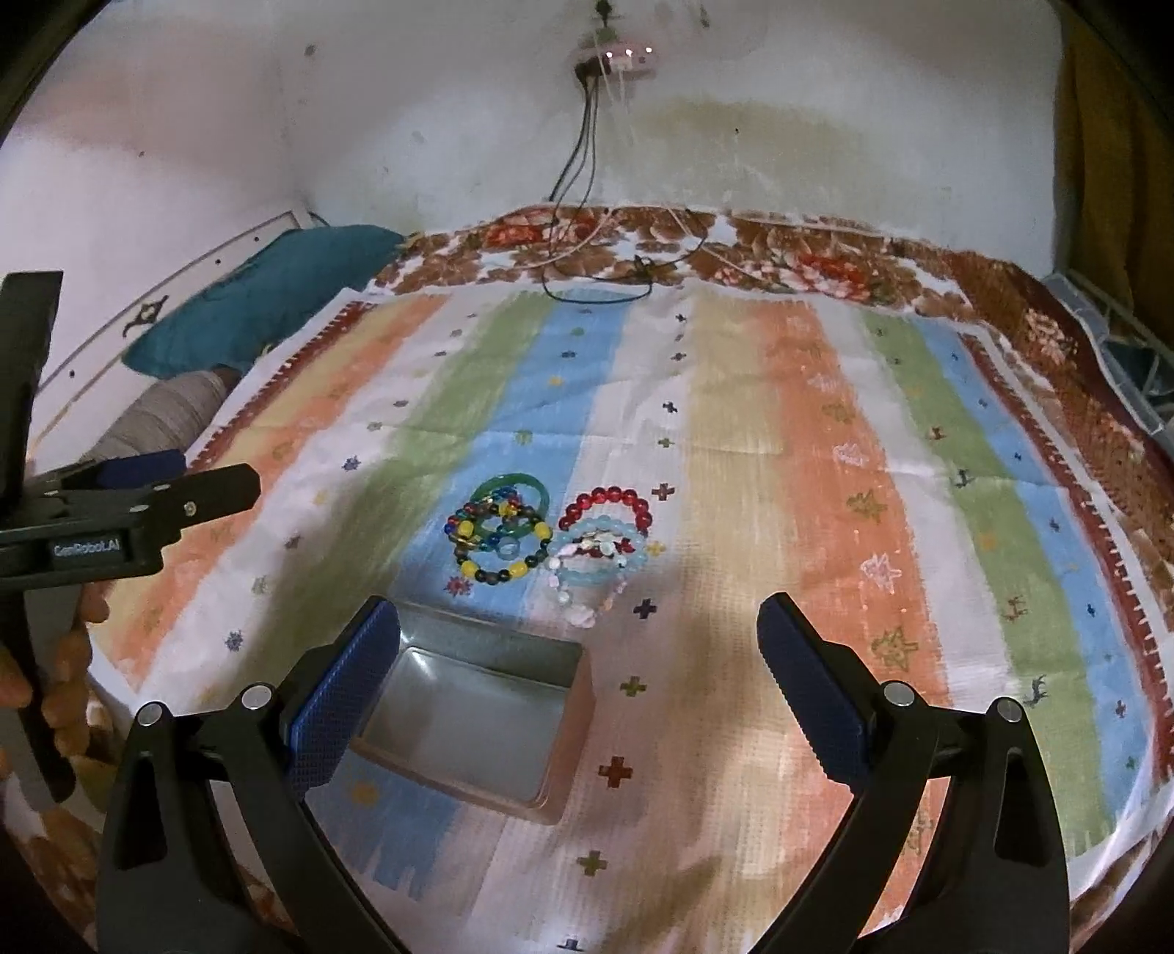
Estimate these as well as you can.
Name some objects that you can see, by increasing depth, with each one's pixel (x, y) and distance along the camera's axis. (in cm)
metal tray: [492, 716]; 25.2 cm
multicolored bead bracelet: [469, 569]; 34.1 cm
red bead bracelet: [629, 497]; 37.8 cm
teal pillow: [230, 323]; 63.4 cm

